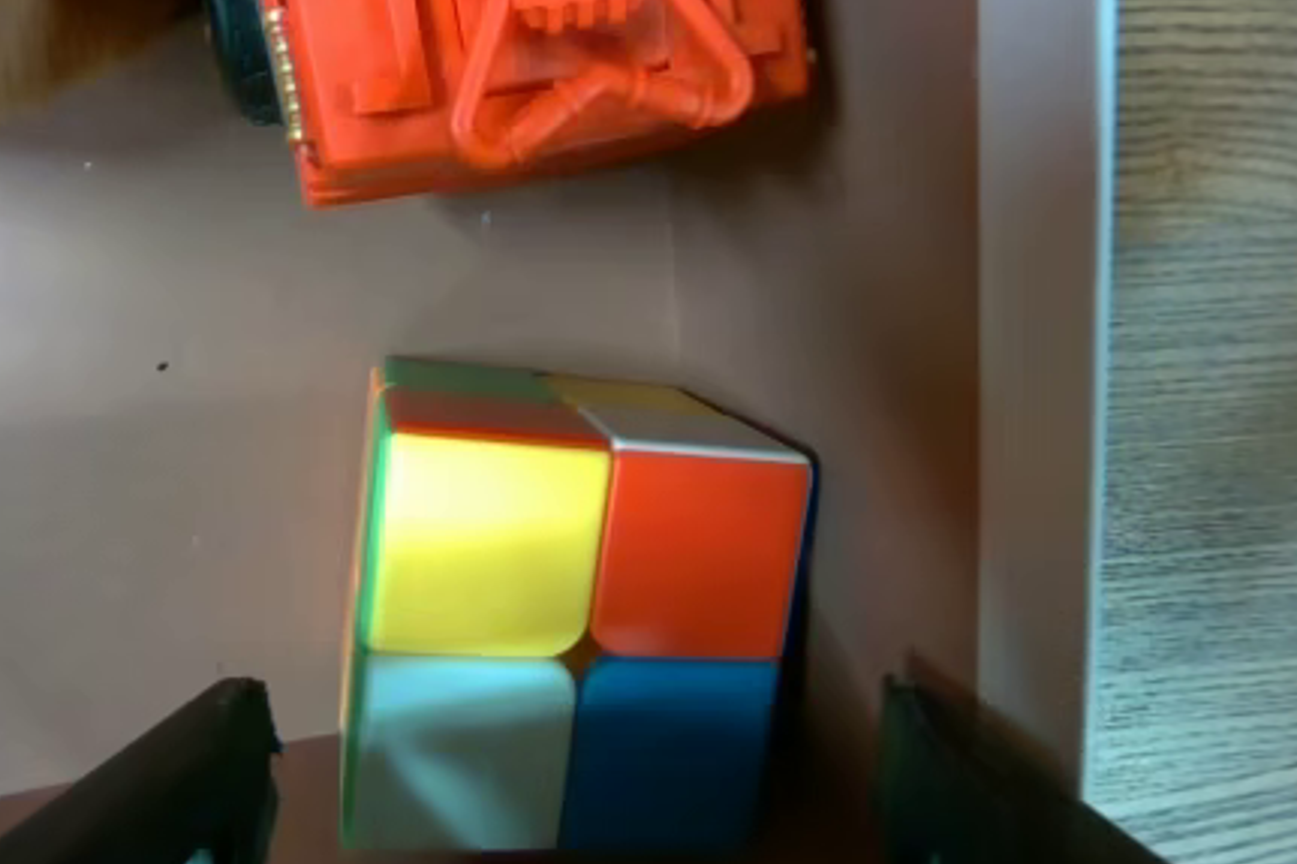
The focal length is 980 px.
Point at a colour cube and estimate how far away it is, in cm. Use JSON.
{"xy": [582, 528], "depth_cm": 10.3}
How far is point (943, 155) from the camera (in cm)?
7.8
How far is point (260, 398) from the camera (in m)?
0.15
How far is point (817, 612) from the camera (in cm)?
11.3
